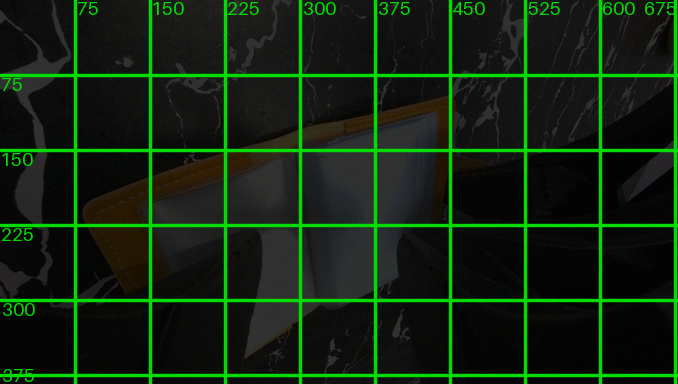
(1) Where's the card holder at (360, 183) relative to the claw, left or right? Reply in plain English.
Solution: Compared with the jaws, the card holder at (360, 183) is off to the right.
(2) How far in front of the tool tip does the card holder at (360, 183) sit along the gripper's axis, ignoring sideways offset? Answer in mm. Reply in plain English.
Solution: The along-axis distance from the fingertips to the card holder at (360, 183) works out to 22 millimeters.
